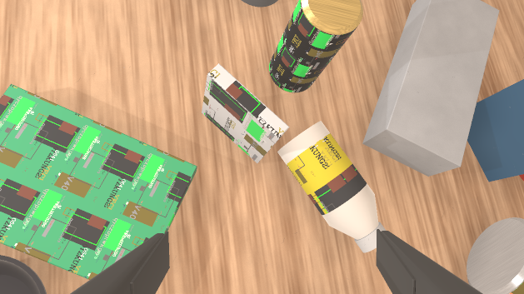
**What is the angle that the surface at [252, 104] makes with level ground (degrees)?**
0°

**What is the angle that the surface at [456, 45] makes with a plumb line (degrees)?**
90°

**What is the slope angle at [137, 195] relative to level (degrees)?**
0°

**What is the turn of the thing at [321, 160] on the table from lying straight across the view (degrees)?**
54°

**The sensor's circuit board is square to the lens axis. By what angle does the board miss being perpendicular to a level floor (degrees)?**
72°

